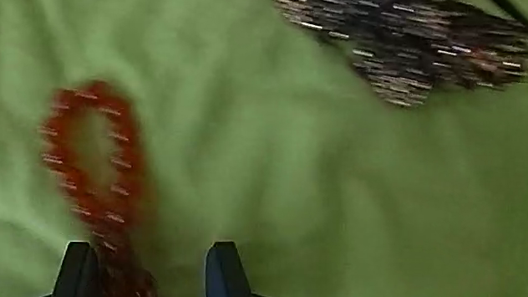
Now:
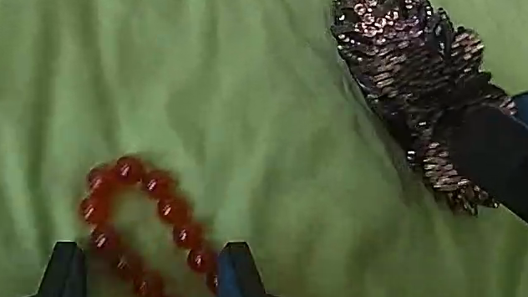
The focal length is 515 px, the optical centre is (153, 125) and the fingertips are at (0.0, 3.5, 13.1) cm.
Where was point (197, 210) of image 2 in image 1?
[149, 128]
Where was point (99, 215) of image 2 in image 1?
[53, 149]
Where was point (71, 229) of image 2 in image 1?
[26, 167]
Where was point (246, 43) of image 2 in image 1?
out of view
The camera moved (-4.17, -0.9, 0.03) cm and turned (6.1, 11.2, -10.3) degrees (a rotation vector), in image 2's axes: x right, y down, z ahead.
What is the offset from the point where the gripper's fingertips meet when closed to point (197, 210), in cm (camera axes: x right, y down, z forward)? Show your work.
In image 1: (149, 128)
Lens distortion: small
Without the rotation = (149, 128) rotated by (-6.1, -11.2, 10.3) degrees = (41, 174)
Disparity in x = 41 − 197 = -156 px
Pixels from centre = 41 − 153 = -112 px
Depth = (focal length × move right − pixels from centre × move ahead) / disparity = (515 × (-4.17) − (-112) × 0.03) / (-156) = (-2147.55 − (-3.36)) / (-156) = -2144.19 / (-156) = 13.7 cm
Right of the camera = (x − centre x) × depth / focal length = (197 − 153) × 13.7 / 515 = 1.2 cm
Down from the camera = (y − centre y) × depth / focal length = (210 − 125) × 13.7 / 515 = 2.3 cm
From the fingertips = (right, down, depth) − fingertips = (1.2, 2.3, 13.7) − (0.0, 3.5, 13.1) = (1.2, -1.2, 0.6) cm
Between the fingers? maybe
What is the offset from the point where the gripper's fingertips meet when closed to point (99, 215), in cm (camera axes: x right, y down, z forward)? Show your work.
In image 1: (53, 149)
Lens distortion: small
Without the rotation = (53, 149) rotated by (-6.1, -11.2, 10.3) degrees = (-66, 178)
Disparity in x = -66 − 99 = -165 px
Pixels from centre = -66 − 153 = -219 px
Depth = (focal length × move right − pixels from centre × move ahead) / disparity = (515 × (-4.17) − (-219) × 0.03) / (-165) = (-2147.55 − (-6.57)) / (-165) = -2140.98 / (-165) = 13.0 cm
Right of the camera = (x − centre x) × depth / focal length = (99 − 153) × 13.0 / 515 = -1.4 cm
Down from the camera = (y − centre y) × depth / focal length = (215 − 125) × 13.0 / 515 = 2.3 cm
From the fingertips = (right, down, depth) − fingertips = (-1.4, 2.3, 13.0) − (0.0, 3.5, 13.1) = (-1.4, -1.2, -0.1) cm
Between the fingers? maybe
